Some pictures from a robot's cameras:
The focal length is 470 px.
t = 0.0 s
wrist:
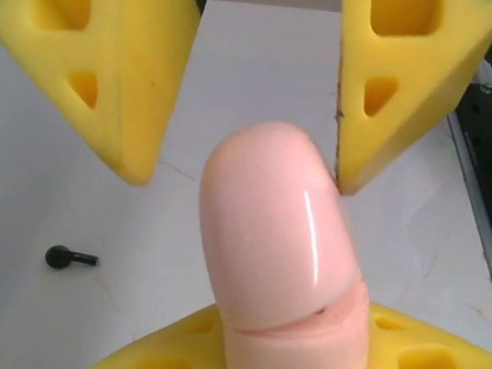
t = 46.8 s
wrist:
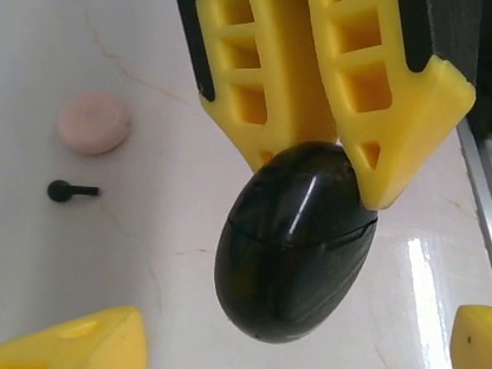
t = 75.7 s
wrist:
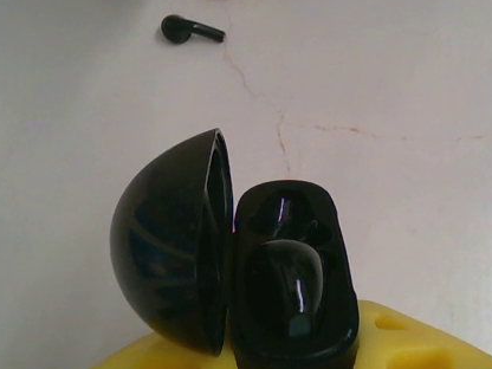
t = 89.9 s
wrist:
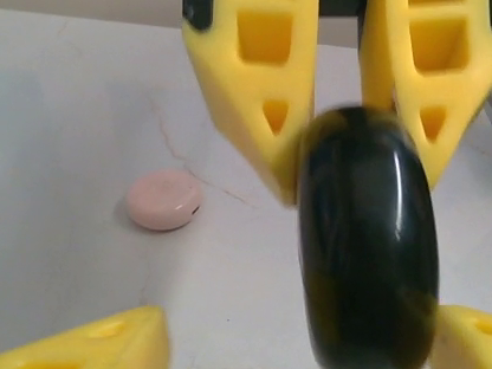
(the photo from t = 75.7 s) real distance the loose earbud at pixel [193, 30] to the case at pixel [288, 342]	0.201 meters
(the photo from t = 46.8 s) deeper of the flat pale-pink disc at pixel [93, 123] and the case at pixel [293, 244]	The flat pale-pink disc
